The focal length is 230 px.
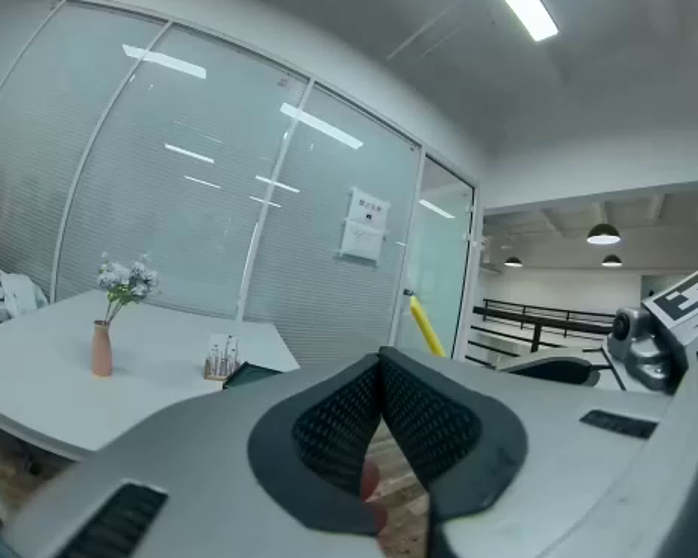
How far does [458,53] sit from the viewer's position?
58.90 inches

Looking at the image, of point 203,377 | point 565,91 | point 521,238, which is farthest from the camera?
point 521,238

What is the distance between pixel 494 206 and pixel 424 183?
94.3 cm

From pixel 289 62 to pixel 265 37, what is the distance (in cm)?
30.6

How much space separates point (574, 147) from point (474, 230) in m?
1.416

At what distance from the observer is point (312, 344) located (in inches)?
59.85

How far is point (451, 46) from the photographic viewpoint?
143.5cm

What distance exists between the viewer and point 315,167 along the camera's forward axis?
4.548 ft

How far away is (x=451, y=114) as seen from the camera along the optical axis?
192.7 cm

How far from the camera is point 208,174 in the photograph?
111.7 centimetres

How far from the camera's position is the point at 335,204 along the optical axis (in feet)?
4.870

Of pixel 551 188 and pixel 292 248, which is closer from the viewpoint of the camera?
pixel 292 248

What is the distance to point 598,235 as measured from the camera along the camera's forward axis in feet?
7.273

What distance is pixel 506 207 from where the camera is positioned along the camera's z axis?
202.4 centimetres

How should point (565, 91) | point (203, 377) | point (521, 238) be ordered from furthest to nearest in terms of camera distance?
1. point (521, 238)
2. point (565, 91)
3. point (203, 377)

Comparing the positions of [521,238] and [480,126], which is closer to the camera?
[480,126]

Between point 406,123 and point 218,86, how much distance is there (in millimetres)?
1502

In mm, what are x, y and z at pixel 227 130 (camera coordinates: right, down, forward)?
(-747, -829, 1116)

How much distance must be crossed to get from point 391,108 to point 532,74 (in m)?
1.795

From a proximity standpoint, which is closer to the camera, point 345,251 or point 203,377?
point 203,377

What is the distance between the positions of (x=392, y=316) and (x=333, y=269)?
0.635 meters

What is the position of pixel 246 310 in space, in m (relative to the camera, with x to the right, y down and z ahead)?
(-0.591, 0.192, 1.312)

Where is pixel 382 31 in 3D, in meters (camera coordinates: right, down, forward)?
(0.219, -2.323, 1.379)
